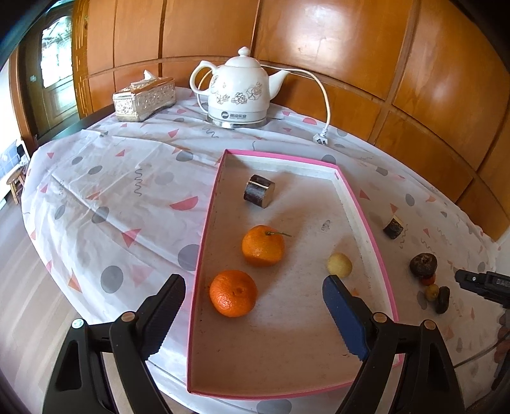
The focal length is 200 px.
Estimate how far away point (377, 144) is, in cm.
44.2
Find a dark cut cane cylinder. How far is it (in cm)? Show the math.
Location: (259, 190)
Opposite edges: (254, 204), (265, 178)
Span in the image = √((265 - 254)² + (204 - 178)²) = 28 px
Real span ≈ 3.4 cm
Distance from the camera = focal length · real span / span in the image = 200 · 3.4 / 28 = 24.3 cm
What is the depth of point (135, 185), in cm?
25.8
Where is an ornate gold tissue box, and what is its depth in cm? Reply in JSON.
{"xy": [143, 99], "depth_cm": 39.5}
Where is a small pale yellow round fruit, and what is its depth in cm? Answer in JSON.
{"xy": [339, 264], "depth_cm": 18.6}
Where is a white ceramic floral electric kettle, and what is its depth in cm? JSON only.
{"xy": [237, 89], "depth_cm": 35.0}
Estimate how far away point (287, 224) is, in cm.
24.0
